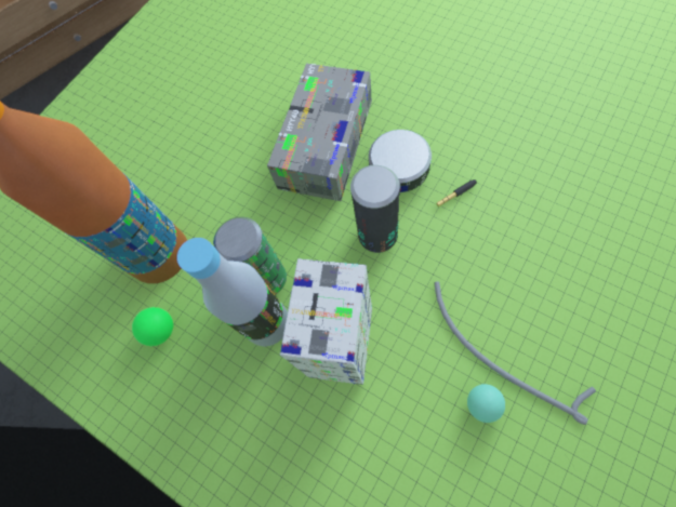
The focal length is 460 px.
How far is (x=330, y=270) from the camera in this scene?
43.2 cm

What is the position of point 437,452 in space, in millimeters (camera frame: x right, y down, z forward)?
(110, 220, 506)

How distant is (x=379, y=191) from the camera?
485 millimetres

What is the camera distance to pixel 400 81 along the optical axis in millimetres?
707

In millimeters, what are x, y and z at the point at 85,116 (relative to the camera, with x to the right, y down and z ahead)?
(-413, -225, 750)

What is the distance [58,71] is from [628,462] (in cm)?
238.4

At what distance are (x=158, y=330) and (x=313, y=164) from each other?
0.28 metres

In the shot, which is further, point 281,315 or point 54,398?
point 54,398

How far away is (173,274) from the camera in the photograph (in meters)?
0.62

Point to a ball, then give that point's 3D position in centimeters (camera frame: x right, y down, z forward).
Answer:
(153, 327), at (-22.2, 8.8, 55.0)

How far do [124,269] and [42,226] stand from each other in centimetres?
20.6

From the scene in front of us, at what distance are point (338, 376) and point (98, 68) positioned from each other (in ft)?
2.22

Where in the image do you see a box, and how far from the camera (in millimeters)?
(321, 132), 611 millimeters

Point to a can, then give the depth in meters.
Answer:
[402, 157], 0.614 meters

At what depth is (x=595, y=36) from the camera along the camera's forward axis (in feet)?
2.30

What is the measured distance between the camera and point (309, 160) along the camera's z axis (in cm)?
59.6

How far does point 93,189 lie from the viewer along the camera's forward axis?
43.7 cm

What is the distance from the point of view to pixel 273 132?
696 millimetres

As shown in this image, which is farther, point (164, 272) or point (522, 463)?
point (164, 272)

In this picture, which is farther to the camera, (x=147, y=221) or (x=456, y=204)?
(x=456, y=204)
